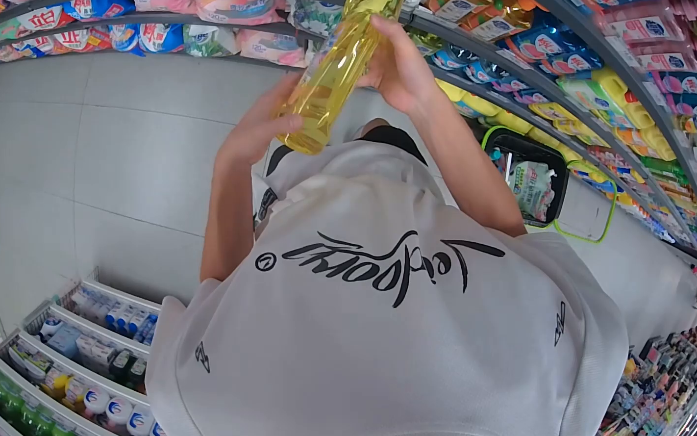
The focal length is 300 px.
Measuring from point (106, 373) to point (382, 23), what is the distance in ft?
5.407

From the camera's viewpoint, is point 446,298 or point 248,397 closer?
point 248,397

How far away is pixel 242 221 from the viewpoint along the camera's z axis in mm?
404

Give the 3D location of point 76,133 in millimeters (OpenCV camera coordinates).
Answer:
(-1623, -536, 1204)

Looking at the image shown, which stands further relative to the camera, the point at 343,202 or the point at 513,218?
the point at 513,218

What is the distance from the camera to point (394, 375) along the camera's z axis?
0.516 feet

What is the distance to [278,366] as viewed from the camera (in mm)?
172

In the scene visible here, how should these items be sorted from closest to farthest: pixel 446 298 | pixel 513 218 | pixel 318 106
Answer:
pixel 446 298 < pixel 318 106 < pixel 513 218

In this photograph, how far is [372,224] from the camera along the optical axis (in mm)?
302

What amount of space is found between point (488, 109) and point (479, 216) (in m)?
0.995

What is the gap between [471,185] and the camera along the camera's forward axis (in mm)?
374

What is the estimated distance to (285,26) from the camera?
825 millimetres

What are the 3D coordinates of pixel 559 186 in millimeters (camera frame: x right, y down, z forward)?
(1031, -154, 1192)

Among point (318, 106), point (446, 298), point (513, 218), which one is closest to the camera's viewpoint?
point (446, 298)

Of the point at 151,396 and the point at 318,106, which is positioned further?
the point at 318,106

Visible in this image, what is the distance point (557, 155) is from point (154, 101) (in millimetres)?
2058

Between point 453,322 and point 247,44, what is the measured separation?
4.118 feet

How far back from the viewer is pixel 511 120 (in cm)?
115.5

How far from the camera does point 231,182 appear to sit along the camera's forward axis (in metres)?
0.365

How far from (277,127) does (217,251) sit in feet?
0.667

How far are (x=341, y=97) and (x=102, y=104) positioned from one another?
175.8cm

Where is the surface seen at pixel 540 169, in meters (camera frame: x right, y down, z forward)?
(0.935, -0.234, 1.229)

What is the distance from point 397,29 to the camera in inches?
10.40
